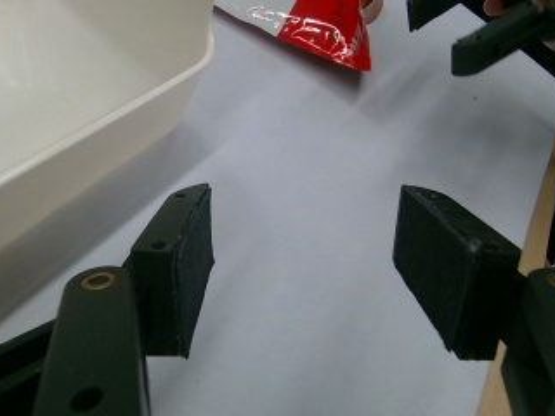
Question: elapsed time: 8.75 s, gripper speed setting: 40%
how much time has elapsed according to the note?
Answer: 8.75 s

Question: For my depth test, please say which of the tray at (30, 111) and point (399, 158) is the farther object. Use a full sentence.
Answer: Depth comparison of the tray at (30, 111) and point (399, 158): the farther is point (399, 158).

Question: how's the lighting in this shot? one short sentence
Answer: the lighting is fairly soft and a bit dim, with gentle shadows on the white surface.

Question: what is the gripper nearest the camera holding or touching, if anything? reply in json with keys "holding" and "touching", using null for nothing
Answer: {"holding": null, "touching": null}

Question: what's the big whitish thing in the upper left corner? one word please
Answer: container

